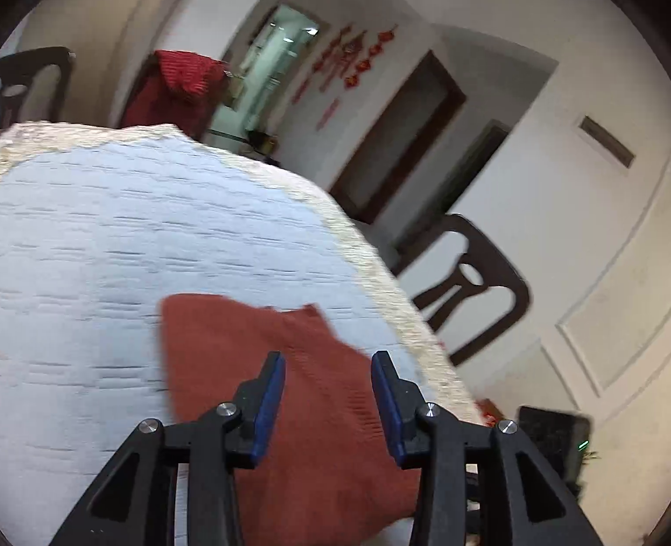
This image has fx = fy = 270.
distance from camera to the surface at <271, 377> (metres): 0.095
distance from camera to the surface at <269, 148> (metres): 2.915
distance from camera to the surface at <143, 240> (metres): 0.238
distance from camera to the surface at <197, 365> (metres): 0.168
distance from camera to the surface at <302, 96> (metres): 2.688
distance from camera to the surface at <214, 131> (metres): 2.919
